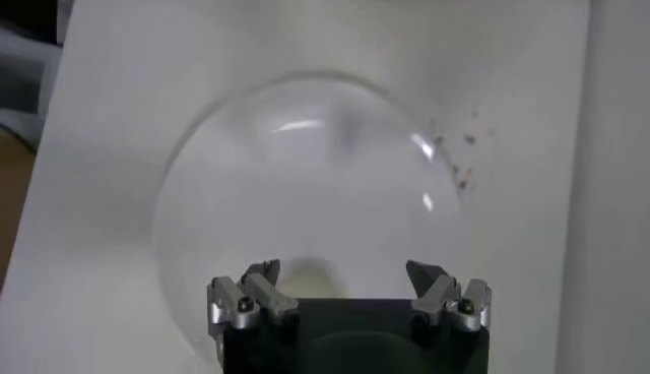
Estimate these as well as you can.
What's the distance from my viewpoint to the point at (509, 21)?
16.5 inches.
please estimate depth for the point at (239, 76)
14.0 inches.
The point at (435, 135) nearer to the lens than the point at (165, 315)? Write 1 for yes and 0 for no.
0
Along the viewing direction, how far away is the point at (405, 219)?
14.9 inches.
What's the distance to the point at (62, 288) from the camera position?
12.5 inches.
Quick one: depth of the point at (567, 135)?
16.8 inches.
